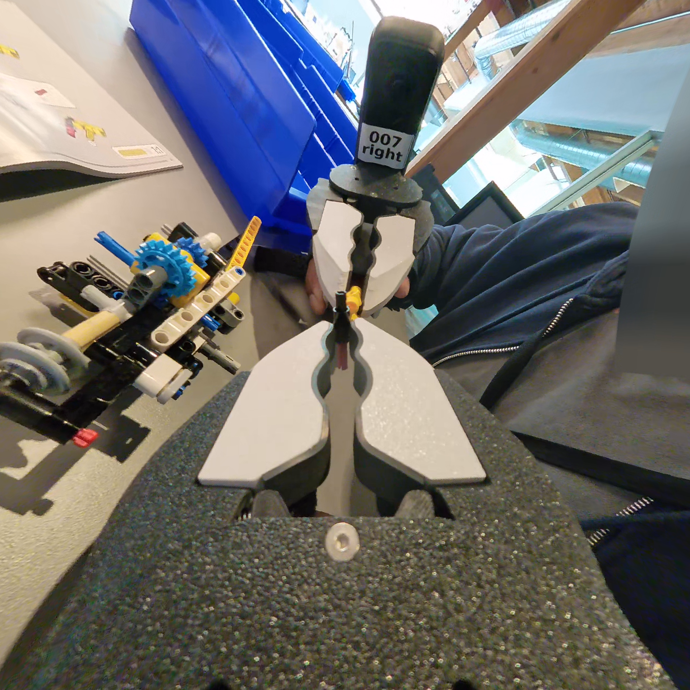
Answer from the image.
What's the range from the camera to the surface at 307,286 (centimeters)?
27.0 centimeters

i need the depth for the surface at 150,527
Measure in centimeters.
5.5 centimeters

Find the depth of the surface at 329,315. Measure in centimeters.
28.7 centimeters

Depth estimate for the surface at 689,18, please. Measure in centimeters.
238.2 centimeters

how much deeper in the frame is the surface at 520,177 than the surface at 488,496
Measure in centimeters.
423.2 centimeters

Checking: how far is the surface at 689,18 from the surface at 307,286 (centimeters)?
442.7 centimeters

